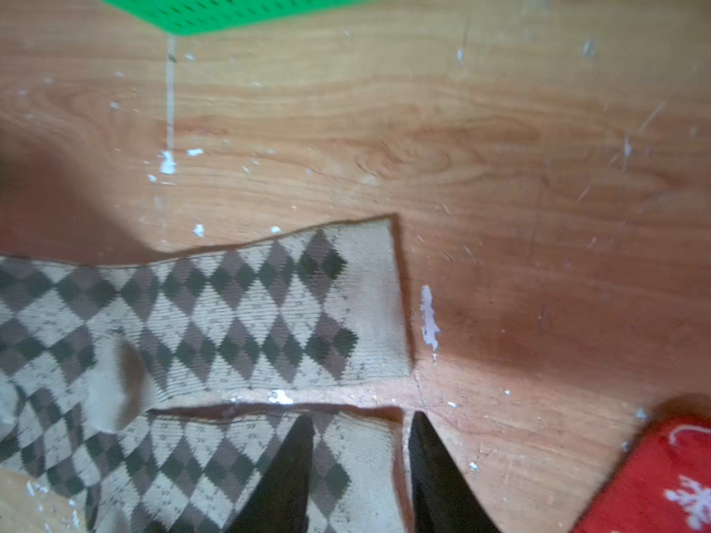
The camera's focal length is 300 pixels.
* **direct distance the surface at (605, 322)–the surface at (398, 163) (m):** 0.11
* **farther from camera (the surface at (229, 350) vs the surface at (605, 322)):** surface at (229, 350)
* **the surface at (640, 44) depth estimate (m):** 0.12
* **estimated 3D distance, the surface at (669, 199) to the surface at (229, 350) (m):** 0.22
